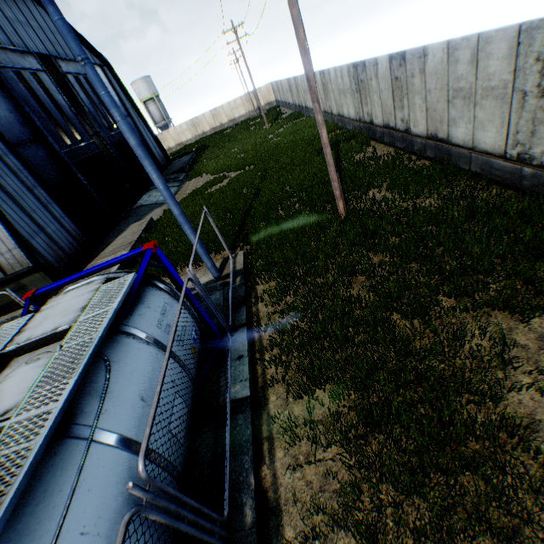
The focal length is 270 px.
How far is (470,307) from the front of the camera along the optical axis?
5141 millimetres

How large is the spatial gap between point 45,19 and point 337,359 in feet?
102

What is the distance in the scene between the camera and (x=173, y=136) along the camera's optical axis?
168 feet

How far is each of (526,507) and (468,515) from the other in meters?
0.76

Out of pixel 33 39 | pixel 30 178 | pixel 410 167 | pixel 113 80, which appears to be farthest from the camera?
pixel 113 80

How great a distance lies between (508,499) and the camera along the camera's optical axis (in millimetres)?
3285

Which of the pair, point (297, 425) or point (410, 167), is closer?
point (297, 425)

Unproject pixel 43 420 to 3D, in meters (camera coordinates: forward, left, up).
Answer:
(2.59, 2.17, -1.41)

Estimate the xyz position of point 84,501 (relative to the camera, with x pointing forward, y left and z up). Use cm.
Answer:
(257, 177, -217)

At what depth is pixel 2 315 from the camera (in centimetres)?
1279

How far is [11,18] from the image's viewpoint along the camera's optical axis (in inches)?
659

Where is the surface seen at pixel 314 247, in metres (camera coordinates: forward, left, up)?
(8.74, -1.38, 0.78)

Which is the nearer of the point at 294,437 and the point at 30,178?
the point at 294,437

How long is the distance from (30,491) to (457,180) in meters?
11.2

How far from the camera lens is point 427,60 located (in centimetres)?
897

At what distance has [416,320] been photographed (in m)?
5.13

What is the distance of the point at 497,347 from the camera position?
4648mm

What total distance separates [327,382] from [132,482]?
3.46 metres

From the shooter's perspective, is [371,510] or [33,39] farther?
[33,39]

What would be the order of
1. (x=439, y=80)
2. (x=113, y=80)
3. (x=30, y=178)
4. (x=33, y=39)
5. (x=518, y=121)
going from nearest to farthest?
1. (x=518, y=121)
2. (x=439, y=80)
3. (x=30, y=178)
4. (x=33, y=39)
5. (x=113, y=80)

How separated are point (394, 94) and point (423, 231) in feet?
26.5

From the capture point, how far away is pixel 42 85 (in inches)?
1075

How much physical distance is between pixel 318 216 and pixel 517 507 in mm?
8428
